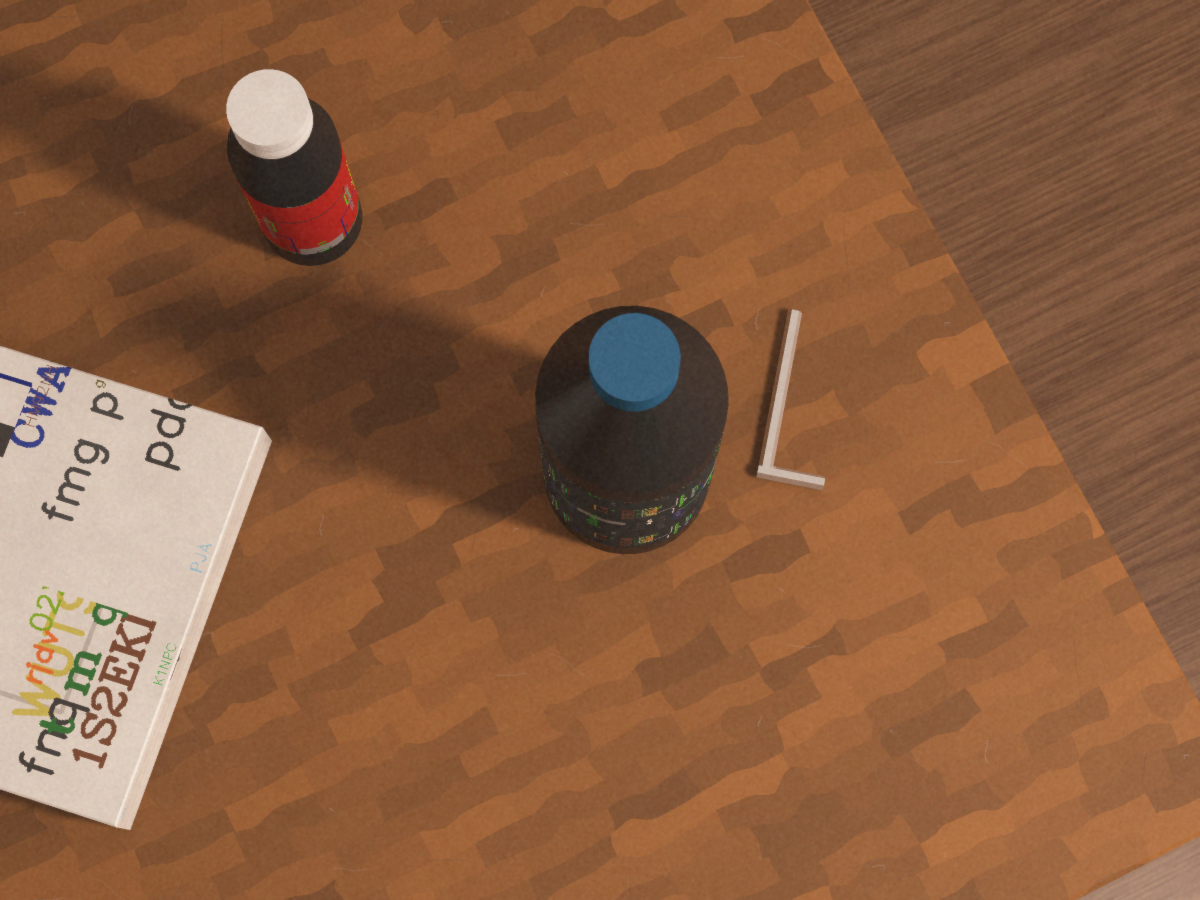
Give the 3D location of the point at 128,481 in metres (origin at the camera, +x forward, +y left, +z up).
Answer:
(0.783, 0.187, -0.013)

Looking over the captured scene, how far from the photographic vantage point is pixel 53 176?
0.840 meters

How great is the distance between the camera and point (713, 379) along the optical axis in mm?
687

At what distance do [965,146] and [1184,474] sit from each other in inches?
14.39

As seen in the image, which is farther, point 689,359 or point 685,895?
point 685,895

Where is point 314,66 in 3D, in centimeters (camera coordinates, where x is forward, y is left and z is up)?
(85.2, 12.3, 16.6)

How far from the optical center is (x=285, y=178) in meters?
0.743

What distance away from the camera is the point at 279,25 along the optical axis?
85.6 centimetres

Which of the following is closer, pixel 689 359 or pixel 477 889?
pixel 689 359

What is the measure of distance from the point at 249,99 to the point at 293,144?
0.074 ft

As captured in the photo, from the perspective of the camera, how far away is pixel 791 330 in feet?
2.688

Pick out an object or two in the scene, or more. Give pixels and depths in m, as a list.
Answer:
- hex key (778, 411): 0.811 m

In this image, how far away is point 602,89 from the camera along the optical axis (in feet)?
2.788

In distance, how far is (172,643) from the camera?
0.768 m

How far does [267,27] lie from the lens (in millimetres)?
856

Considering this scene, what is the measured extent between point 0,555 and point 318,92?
23.8 centimetres

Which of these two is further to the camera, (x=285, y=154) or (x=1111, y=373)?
(x=1111, y=373)

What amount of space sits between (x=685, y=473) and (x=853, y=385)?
15.6 cm
